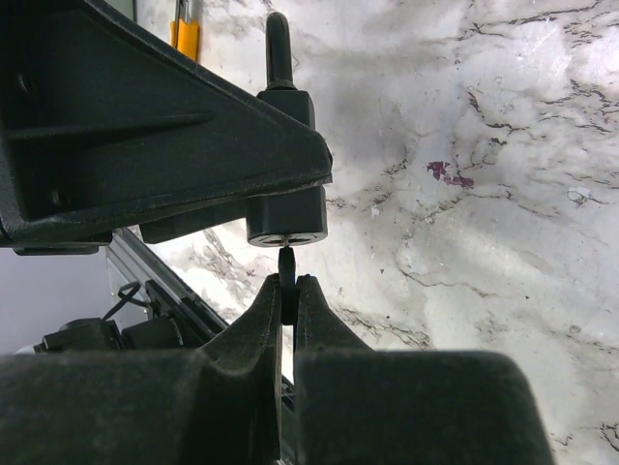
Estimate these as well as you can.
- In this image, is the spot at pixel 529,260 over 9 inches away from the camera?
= Nope.
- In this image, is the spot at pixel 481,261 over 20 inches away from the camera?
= Nope.
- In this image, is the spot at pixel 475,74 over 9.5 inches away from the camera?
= Nope.
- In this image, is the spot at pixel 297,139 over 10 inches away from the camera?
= Nope.
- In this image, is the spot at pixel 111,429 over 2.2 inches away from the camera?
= Nope.
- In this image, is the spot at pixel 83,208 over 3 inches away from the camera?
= Yep.
